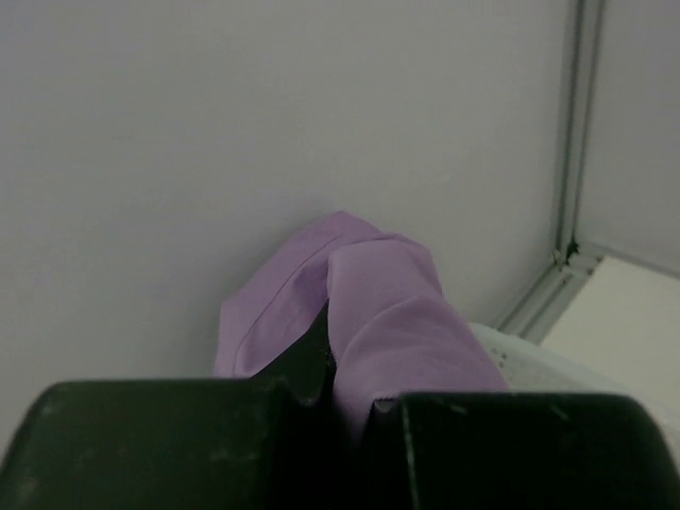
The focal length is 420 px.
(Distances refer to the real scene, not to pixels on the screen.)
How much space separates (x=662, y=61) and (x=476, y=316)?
0.353 meters

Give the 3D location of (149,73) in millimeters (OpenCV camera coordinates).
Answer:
(-97, -90, 202)

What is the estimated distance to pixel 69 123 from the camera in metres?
0.188

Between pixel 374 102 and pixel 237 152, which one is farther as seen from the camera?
pixel 374 102

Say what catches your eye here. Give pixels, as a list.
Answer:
- purple cloth [395,319]

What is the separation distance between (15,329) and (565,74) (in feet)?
1.855

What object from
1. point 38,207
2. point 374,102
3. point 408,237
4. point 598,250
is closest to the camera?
point 38,207

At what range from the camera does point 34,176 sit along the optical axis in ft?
0.610

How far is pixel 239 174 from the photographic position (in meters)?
0.254

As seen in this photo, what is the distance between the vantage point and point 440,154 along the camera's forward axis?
38.4 centimetres

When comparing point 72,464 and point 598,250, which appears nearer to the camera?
point 72,464

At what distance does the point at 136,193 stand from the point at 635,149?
55.9 cm

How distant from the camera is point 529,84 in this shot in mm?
445

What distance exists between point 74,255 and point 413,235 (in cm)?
27.9

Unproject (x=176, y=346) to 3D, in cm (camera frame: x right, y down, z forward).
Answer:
(-10.9, 5.9, 26.7)

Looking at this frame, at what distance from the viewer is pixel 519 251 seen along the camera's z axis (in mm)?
581

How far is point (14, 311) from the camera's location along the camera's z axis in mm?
199

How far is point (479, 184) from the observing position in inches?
17.63
